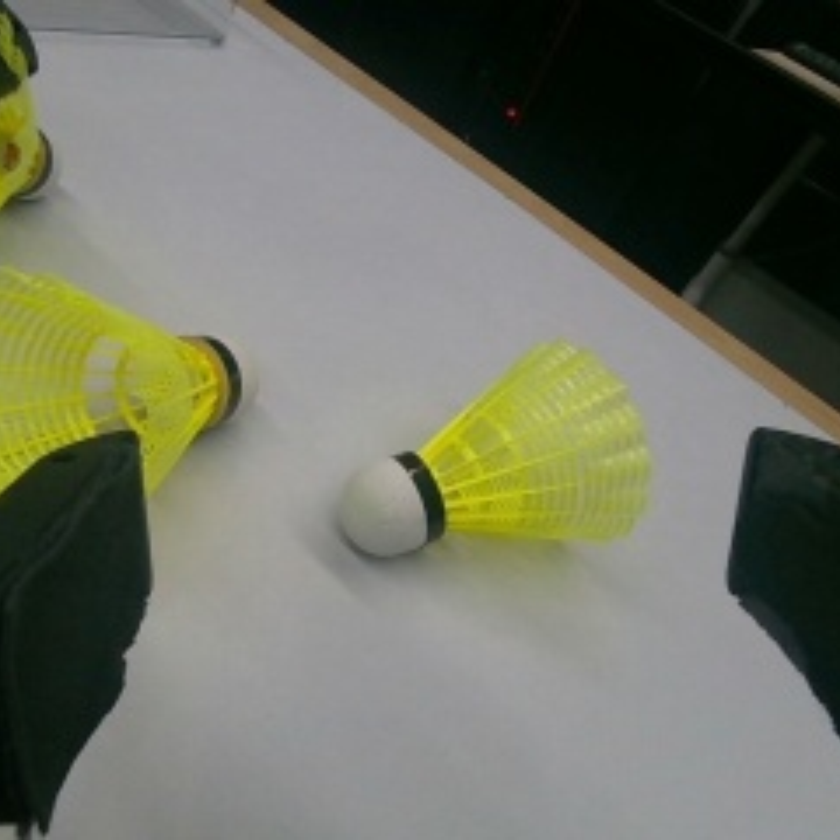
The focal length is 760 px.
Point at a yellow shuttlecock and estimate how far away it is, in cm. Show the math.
Position in the image: (537, 467)
Edge pixels: (395, 455), (642, 435)
Apparent span = sqrt((642 - 395)**2 + (455 - 435)**2) = 248 px
Physical span ~ 6.8 cm
Distance = focal length * physical span / apparent span = 760 * 6.8 / 248 = 20.8 cm
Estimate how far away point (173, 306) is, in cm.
26.2
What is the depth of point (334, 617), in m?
0.194
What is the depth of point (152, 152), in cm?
33.5
